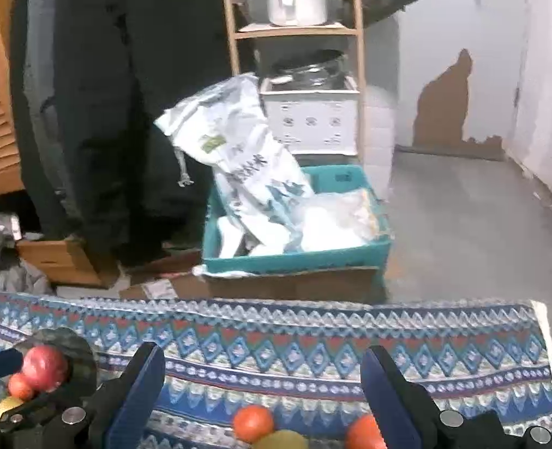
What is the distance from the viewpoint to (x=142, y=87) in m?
0.581

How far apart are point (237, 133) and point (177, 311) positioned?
37.0cm

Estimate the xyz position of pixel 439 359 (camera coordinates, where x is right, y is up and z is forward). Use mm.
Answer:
(221, -174, 385)

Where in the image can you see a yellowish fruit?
[6, 406]

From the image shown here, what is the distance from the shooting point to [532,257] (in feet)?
3.257

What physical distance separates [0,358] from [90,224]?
1.770ft

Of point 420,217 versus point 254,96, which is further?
point 420,217

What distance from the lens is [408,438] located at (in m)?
0.066

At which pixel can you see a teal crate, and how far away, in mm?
(301,252), 585 mm

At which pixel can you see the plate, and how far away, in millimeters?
(82,364), 418 millimeters

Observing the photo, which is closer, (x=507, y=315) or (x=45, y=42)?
(x=507, y=315)

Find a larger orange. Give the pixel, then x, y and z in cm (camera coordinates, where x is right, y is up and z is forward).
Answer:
(367,441), at (9.8, -21.9, 28.5)

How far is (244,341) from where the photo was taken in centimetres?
43.1

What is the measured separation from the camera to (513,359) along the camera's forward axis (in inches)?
13.66

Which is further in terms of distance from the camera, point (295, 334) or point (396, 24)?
point (396, 24)

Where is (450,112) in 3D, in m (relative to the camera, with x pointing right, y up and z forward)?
(0.869, 0.584, 1.465)

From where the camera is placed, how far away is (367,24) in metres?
0.739

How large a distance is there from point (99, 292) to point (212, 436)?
0.846 meters

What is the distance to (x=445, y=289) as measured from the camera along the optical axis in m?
0.929

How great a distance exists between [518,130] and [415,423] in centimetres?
191.3

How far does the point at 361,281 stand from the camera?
0.637m
